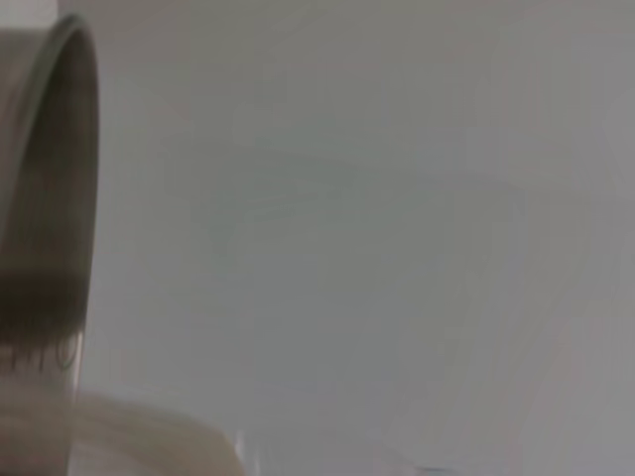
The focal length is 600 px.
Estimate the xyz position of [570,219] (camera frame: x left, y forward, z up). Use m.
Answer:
(-0.223, 0.549, 0.018)

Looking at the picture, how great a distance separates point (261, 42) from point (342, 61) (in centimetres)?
7.6

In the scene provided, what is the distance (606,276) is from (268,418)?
318mm

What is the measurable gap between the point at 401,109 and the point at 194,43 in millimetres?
198

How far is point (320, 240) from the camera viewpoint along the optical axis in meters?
0.522

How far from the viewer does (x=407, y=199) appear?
1.776ft

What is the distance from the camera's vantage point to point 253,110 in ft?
1.832

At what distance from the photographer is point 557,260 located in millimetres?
535

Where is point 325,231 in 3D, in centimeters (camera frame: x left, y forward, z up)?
(-0.1, 52.5, 0.7)

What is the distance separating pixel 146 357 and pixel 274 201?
0.553 ft

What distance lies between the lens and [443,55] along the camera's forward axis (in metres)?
0.554

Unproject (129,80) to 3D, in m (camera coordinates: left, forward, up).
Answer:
(0.179, 0.558, 0.146)

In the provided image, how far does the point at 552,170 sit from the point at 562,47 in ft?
0.367

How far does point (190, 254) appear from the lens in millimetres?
510

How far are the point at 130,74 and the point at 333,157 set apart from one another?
7.94 inches

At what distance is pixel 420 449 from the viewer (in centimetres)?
46.7

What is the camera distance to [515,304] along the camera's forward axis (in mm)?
516

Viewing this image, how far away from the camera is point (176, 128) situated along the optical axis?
1.814 feet
